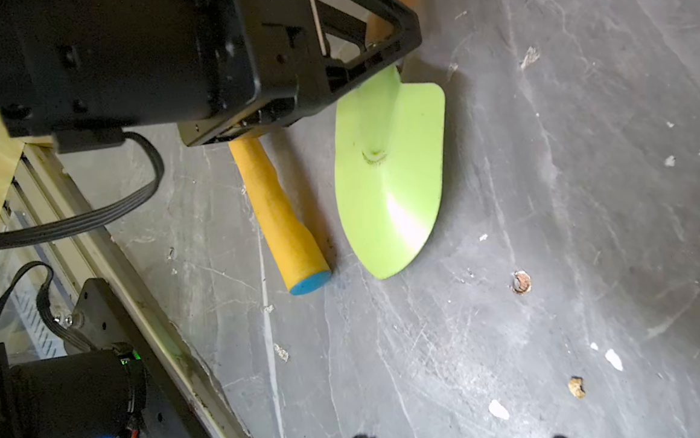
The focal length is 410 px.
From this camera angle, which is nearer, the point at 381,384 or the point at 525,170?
the point at 525,170

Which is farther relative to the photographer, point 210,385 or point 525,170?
point 210,385

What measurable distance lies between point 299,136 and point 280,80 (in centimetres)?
15.6

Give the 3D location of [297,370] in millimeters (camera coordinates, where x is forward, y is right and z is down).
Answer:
(273, -30, 90)

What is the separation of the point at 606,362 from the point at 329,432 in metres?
0.17

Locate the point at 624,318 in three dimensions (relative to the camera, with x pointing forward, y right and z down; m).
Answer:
(0.153, 0.117, 0.040)

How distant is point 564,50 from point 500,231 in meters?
0.09

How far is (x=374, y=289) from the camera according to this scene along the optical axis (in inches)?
9.42

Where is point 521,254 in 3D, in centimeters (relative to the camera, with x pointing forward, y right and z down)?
(18.5, 8.3, 1.6)

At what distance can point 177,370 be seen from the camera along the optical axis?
0.35m

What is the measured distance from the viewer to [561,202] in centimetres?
17.4

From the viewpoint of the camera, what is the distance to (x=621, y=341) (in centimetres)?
15.3

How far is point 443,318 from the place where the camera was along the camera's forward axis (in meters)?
0.21

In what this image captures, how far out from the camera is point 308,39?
0.490 feet

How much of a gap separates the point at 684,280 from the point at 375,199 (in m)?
0.15

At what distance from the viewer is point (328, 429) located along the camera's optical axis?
253 millimetres

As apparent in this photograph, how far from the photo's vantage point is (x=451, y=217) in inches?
8.30

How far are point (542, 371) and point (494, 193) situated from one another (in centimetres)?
8.3

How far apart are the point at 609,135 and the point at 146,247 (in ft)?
1.20

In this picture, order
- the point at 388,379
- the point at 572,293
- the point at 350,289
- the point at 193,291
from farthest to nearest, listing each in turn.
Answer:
the point at 193,291, the point at 350,289, the point at 388,379, the point at 572,293

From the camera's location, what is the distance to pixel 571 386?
0.16 metres

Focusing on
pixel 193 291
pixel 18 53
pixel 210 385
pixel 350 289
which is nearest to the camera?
pixel 18 53

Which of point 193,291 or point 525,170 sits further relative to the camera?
point 193,291
